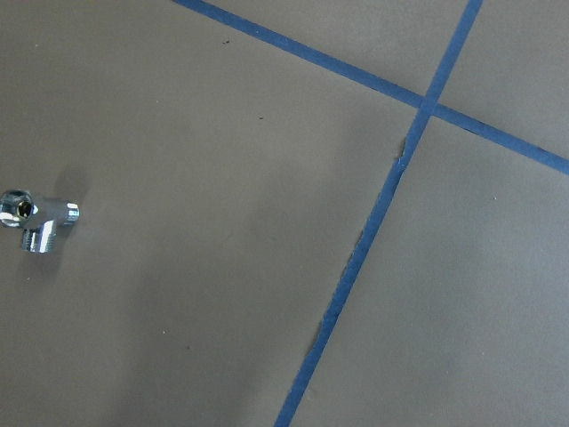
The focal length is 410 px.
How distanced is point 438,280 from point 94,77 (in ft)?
0.985

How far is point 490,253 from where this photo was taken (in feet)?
0.980

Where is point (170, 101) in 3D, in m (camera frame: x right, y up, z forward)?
(-0.088, 0.084, 0.312)

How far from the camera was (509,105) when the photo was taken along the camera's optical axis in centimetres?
30.5

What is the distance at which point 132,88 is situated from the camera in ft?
1.030

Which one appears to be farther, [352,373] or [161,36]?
[161,36]

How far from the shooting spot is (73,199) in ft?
1.018

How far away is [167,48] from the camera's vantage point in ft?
1.034

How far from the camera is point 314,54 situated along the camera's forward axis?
12.27 inches

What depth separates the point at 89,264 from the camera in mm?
306

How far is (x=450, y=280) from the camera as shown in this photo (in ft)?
0.978

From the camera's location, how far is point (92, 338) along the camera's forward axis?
0.993 ft

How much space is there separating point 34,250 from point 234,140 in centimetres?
15.7

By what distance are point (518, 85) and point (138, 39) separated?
0.290 meters

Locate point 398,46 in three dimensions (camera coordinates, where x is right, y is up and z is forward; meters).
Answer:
(0.085, 0.125, 0.310)

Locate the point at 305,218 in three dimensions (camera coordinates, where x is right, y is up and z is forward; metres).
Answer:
(0.015, -0.005, 0.304)

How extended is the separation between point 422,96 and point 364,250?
12.3cm

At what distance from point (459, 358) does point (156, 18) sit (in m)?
0.340

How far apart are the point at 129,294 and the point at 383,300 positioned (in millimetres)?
187
